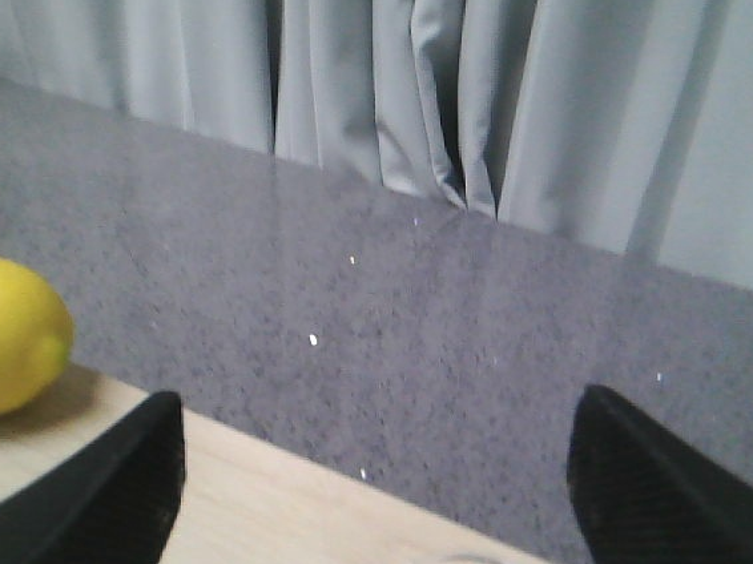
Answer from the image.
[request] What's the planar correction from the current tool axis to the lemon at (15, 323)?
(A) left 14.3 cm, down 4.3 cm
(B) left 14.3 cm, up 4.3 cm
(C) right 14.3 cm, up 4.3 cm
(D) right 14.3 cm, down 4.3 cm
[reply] A
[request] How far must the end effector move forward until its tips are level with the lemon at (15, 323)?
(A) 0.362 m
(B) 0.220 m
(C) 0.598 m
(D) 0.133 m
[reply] D
